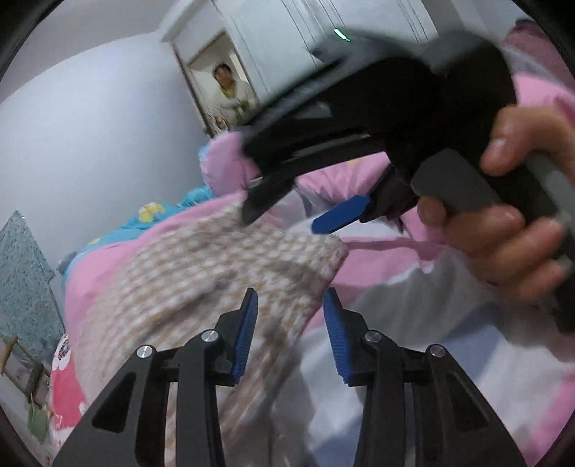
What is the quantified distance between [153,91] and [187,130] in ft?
2.159

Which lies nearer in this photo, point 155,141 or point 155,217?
point 155,217

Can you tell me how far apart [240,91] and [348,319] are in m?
2.305

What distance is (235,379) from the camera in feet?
0.207

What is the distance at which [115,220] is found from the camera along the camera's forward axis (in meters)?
1.575

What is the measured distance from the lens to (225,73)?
1.692 m

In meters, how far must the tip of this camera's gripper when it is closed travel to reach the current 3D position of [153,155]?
2.294

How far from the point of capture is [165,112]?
179.7 centimetres

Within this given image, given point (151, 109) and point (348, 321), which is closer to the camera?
point (348, 321)

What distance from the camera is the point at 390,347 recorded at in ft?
0.218

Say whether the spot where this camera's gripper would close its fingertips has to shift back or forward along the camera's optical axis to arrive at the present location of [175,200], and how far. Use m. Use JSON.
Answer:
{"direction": "forward", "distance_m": 1.906}

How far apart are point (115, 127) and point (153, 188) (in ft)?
2.545

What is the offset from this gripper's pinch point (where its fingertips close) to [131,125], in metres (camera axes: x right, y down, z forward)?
(-1.515, -1.153, 1.426)

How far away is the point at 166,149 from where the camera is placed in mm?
1878

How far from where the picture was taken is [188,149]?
6.745 feet

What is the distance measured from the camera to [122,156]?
5.063 feet

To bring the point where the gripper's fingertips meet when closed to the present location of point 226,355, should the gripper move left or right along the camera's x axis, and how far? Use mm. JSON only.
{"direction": "left", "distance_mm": 21}

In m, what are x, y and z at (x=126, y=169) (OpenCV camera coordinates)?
(-1.499, -0.661, 1.602)

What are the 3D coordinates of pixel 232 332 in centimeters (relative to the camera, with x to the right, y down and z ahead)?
(-2.2, 3.7, 8.2)

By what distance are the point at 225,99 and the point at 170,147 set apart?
740mm

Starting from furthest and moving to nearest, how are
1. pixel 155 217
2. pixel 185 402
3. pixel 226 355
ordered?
pixel 155 217
pixel 226 355
pixel 185 402

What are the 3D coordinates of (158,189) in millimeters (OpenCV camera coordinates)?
(-1260, -497, 1882)

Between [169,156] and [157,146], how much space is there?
0.549 feet

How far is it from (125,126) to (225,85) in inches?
42.41

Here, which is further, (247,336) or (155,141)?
(155,141)

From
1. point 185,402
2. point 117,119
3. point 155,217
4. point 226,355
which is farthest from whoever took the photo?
point 117,119

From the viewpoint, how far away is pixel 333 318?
9.6 centimetres
